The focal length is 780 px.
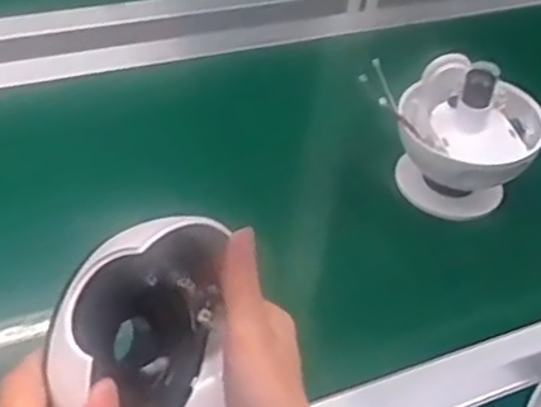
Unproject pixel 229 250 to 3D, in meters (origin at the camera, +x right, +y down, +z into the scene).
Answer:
(-0.019, 0.022, 0.361)

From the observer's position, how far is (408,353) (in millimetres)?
1503

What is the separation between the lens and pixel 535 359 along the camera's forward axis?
595mm

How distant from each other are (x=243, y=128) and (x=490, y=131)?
40.9 centimetres

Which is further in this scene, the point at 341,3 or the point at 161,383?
the point at 341,3

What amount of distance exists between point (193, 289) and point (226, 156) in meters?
0.634

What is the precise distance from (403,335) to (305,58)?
0.771 m

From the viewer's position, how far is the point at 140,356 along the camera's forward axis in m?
0.364

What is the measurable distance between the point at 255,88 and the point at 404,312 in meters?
0.683

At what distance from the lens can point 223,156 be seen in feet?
3.244

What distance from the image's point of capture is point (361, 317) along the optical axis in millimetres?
1492

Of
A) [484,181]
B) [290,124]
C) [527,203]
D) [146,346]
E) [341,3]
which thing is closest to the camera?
[146,346]

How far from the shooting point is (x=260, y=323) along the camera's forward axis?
363 mm

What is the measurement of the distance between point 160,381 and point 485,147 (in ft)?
1.241

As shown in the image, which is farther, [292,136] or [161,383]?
[292,136]

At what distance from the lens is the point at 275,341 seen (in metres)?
0.366

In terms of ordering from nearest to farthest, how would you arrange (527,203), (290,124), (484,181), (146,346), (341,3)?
(146,346)
(484,181)
(341,3)
(290,124)
(527,203)

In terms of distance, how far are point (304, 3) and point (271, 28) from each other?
0.159ft

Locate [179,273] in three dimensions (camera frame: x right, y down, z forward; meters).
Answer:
(-0.042, 0.032, 0.358)

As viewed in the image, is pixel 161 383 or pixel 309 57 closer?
pixel 161 383

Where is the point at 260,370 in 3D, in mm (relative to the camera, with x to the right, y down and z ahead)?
(-5, 76, 353)

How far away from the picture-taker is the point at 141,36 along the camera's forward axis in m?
0.920

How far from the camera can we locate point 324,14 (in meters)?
0.901
